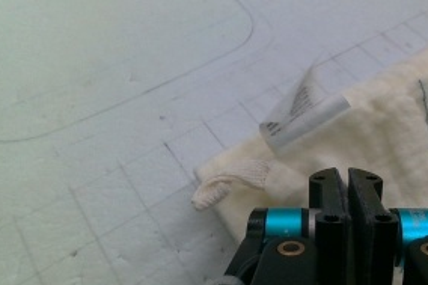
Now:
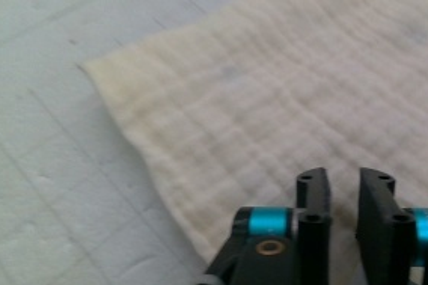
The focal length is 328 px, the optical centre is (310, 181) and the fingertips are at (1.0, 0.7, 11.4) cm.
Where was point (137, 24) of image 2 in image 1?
[222, 106]
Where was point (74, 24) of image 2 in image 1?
[165, 99]
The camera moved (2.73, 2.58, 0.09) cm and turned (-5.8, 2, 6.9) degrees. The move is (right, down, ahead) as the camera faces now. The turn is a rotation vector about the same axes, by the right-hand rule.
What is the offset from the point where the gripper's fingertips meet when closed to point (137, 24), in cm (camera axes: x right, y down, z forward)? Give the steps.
In image 1: (222, 106)
Lens distortion: small
Corrected for the turn = (222, 106) rotated by (5.8, -2, -6.9) degrees = (196, 82)
Parallax in x = 196 - 137 = 59 px
Pixels from centre = 196 - 310 = -114 px
Depth = (focal length * move right - pixels from centre * move ahead) / parallax = (328 * 2.73 - (-114) * 0.09) / 59 = (895.44 - (-10.26)) / 59 = 905.7 / 59 = 15.4 cm
Right of the camera ≈ -8.3 cm
Down from the camera ≈ -7.4 cm
From the fingertips = (right, down, depth) - fingertips = (-8.3, -7.4, 15.4) - (1.0, 0.7, 11.4) = (-9.3, -8.1, 4.0) cm
Between the fingers? no
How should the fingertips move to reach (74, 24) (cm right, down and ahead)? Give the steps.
In image 1: (165, 99)
Lens distortion: small
Corrected for the turn = (165, 99) rotated by (5.8, -2, -6.9) degrees = (135, 81)
Parallax in x = 135 - 74 = 61 px
Pixels from centre = 135 - 310 = -175 px
Depth = (focal length * move right - pixels from centre * move ahead) / parallax = (328 * 2.73 - (-175) * 0.09) / 61 = (895.44 - (-15.75)) / 61 = 911.19 / 61 = 14.9 cm
Right of the camera = (x - centre x) * depth / focal length = (74 - 310) * 14.9 / 328 = -10.7 cm
Down from the camera = (y - centre y) * depth / focal length = (24 - 181) * 14.9 / 328 = -7.1 cm
From the fingertips = (right, down, depth) - fingertips = (-10.7, -7.1, 14.9) - (1.0, 0.7, 11.4) = (-11.7, -7.8, 3.5) cm
Between the fingers? no
